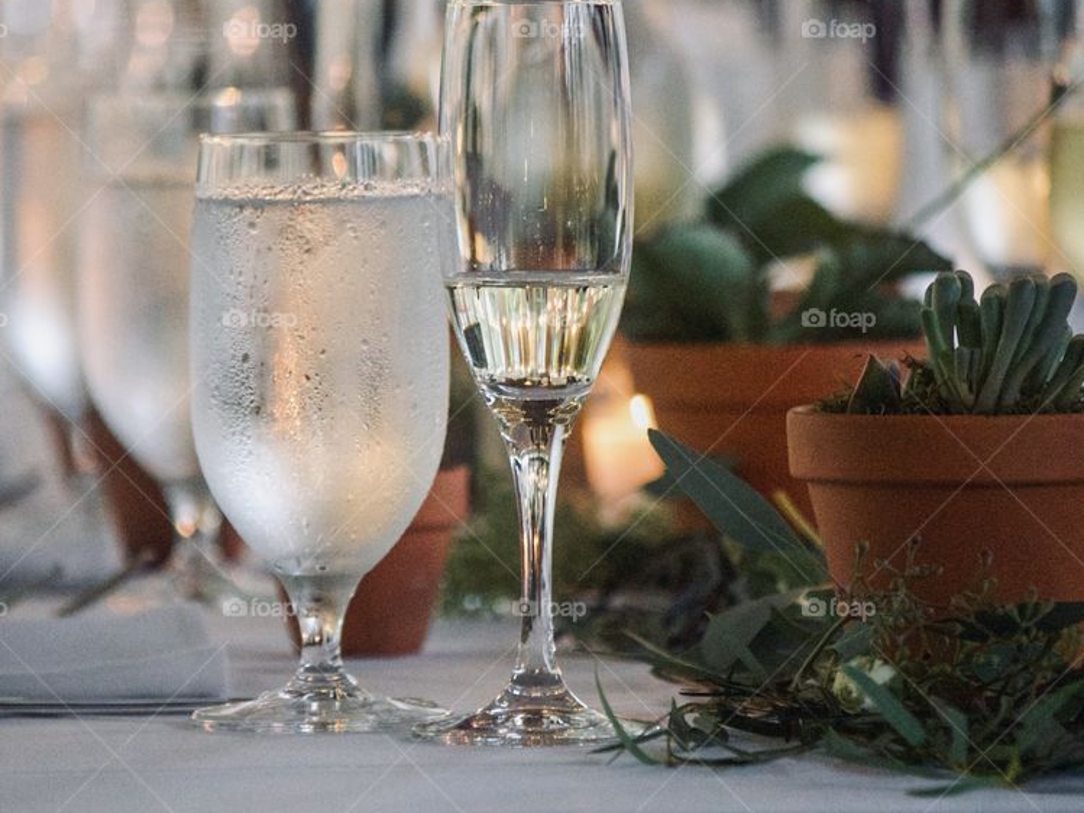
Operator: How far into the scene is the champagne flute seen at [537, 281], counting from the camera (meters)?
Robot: The champagne flute seen at [537, 281] sits 0.907 m from the camera.
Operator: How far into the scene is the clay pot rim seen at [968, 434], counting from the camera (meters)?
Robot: The clay pot rim seen at [968, 434] sits 0.888 m from the camera.
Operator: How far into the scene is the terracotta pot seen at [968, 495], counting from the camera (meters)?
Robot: The terracotta pot seen at [968, 495] sits 0.892 m from the camera.
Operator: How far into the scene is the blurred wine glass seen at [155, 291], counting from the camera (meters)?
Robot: The blurred wine glass seen at [155, 291] sits 1.240 m from the camera.
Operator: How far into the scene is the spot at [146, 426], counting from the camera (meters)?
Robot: The spot at [146, 426] sits 1.243 m from the camera.
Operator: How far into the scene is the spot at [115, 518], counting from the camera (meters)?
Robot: The spot at [115, 518] sits 1.339 m from the camera.
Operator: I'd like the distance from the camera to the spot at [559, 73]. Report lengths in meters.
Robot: The spot at [559, 73] lies at roughly 0.905 m from the camera.
